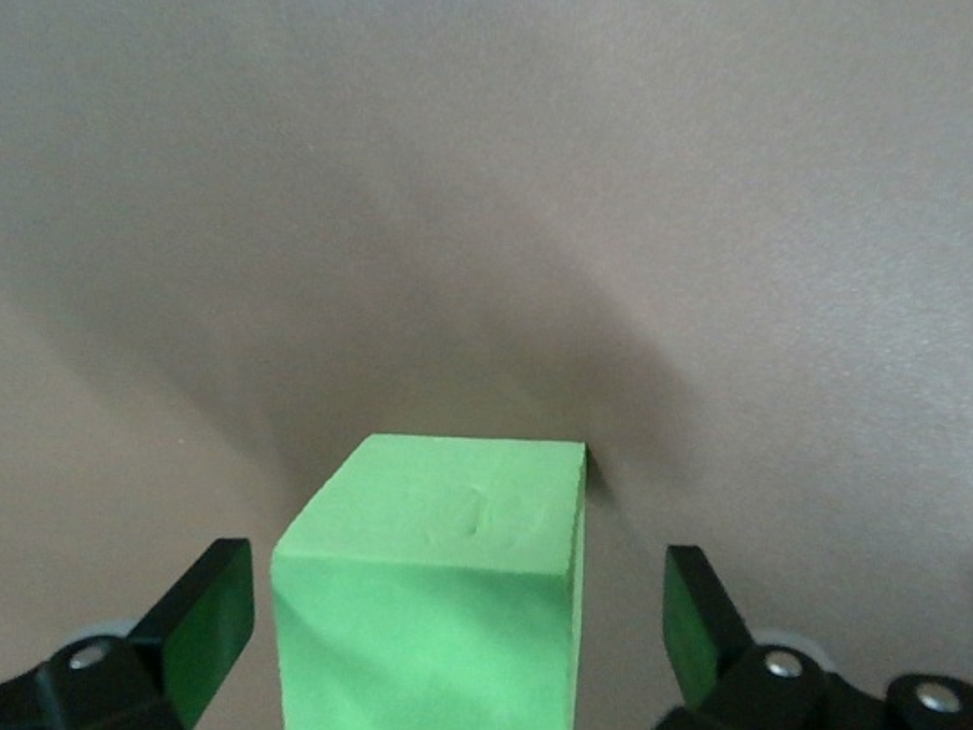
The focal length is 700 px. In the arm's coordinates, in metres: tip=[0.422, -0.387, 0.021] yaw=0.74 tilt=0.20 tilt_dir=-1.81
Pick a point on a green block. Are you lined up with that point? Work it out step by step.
Green block: at (443, 524)
Where the gripper would land: (459, 579)
Error right in the picture ≈ 0.003 m
Error up in the picture ≈ 0.026 m
Picture right, in the arm's axes = (cos(yaw), sin(yaw)) = (cos(0.74), sin(0.74)) = (0.738, 0.674)
Picture up, in the arm's axes = (-sin(yaw), cos(yaw)) = (-0.674, 0.738)
Move = error right × picture right + error up × picture up = 0.003 × (0.738, 0.674) + 0.026 × (-0.674, 0.738) = (-0.015, 0.021) m
Target = tip + move = (0.422, -0.387) + (-0.015, 0.021) = (0.407, -0.366) m
Distance to move = √((-0.015)² + 0.021²) = 0.026 m
Lined up (within 0.02 m)? 0.026 ≥ 0.02, so no
